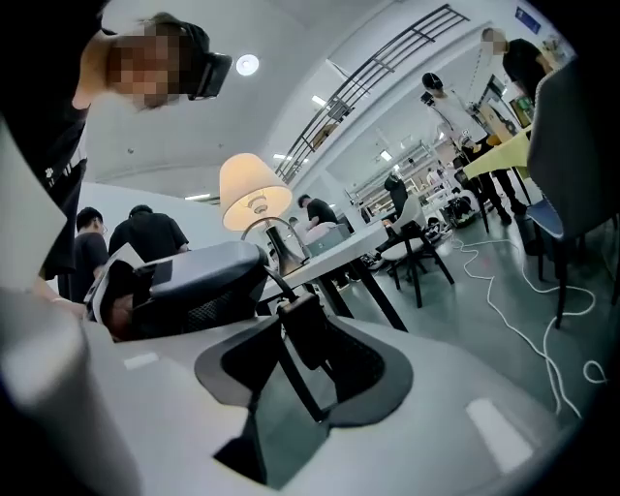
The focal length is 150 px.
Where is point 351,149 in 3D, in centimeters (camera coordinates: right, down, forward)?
(99.1, -215.1, 291.2)

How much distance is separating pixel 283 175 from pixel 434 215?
167.31 inches

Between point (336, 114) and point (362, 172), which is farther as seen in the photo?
point (362, 172)

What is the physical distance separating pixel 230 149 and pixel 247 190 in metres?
5.924

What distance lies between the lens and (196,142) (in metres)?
3.521

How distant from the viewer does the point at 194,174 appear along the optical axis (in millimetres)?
4430

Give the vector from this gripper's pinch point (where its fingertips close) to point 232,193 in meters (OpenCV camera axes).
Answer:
(-0.170, -0.174, 0.206)

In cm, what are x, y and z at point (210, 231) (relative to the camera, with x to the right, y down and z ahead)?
(-149.5, -20.9, 202.6)

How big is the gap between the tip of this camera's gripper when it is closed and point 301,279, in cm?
8.0

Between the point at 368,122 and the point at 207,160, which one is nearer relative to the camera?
the point at 368,122

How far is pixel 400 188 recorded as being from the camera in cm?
140.9

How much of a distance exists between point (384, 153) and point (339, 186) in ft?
6.501

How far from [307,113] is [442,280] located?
588.7 centimetres

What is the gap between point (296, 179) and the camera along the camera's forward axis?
375.9cm

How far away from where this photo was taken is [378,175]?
3020mm

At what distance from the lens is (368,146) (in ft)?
10.249

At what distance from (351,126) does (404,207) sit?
7.847 ft

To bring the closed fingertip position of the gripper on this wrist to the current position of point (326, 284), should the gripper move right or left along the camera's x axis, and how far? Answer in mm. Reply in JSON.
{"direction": "right", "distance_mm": 57}

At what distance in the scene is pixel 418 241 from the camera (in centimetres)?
99.3

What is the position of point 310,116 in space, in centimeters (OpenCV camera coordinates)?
(11.1, -455.6, 424.5)

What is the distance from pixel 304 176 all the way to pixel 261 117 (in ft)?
8.836

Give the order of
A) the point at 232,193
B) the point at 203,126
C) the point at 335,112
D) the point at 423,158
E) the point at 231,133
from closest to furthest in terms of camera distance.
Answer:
the point at 232,193
the point at 423,158
the point at 335,112
the point at 203,126
the point at 231,133

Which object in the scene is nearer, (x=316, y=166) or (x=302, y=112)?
(x=316, y=166)

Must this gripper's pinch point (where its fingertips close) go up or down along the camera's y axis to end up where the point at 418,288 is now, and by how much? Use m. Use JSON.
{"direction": "down", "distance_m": 0.268}

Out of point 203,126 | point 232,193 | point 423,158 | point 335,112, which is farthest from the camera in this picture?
point 203,126

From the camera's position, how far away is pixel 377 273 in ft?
6.812

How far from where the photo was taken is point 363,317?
4.197 ft
